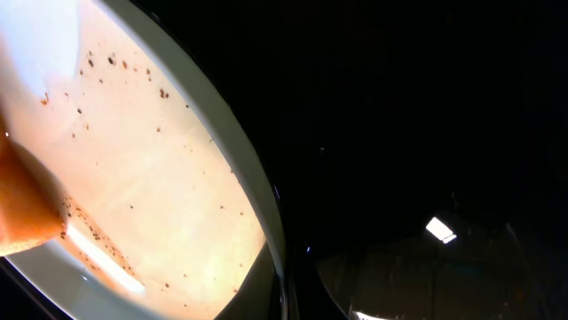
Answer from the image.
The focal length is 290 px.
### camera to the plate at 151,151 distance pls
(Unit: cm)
10.4 centimeters

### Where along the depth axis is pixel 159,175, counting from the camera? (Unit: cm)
10.8 centimeters

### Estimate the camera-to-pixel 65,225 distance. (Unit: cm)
16.5 centimeters

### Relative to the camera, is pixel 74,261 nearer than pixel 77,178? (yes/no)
No

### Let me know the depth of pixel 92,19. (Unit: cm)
9.0 centimeters

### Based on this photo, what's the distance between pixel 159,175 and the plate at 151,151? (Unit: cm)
1.0 centimeters

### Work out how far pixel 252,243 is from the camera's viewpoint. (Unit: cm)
10.5 centimeters

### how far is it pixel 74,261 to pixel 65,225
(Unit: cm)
2.7 centimeters

